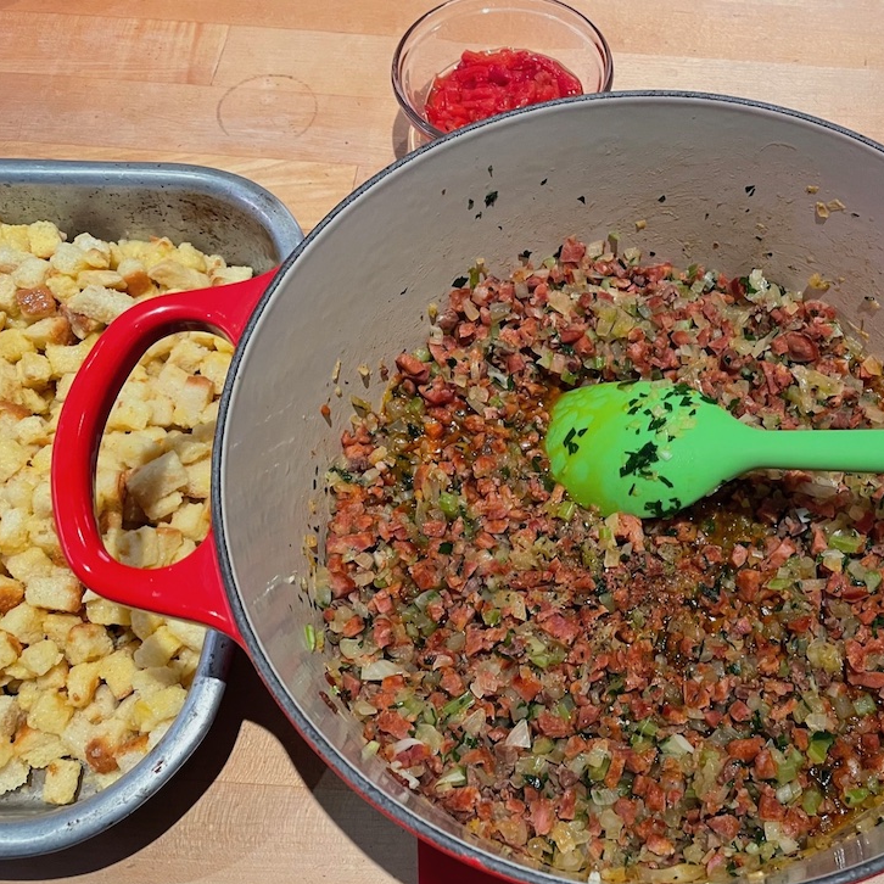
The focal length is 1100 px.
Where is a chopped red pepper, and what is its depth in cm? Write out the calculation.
Position in the image: (496, 87)
Edge pixels: (424, 105), (568, 71)
Size in pixels = sqrt((568 - 424)^2 + (105 - 71)^2) = 148 px
Physical size ≈ 6.9 cm
Distance from the camera = focal length * physical size / size in pixels = 1100 * 6.9 / 148 = 51.3 cm
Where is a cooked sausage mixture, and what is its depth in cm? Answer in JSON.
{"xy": [632, 614], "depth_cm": 40.6}
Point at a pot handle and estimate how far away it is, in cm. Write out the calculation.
Position in the image: (87, 432)
Edge pixels: (127, 603), (154, 298)
Size in pixels = sqrt((154 - 127)^2 + (603 - 298)^2) = 306 px
Physical size ≈ 9.0 cm
Distance from the camera = focal length * physical size / size in pixels = 1100 * 9.0 / 306 = 32.4 cm
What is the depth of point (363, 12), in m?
0.581
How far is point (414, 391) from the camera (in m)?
0.454
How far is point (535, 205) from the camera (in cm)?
43.6
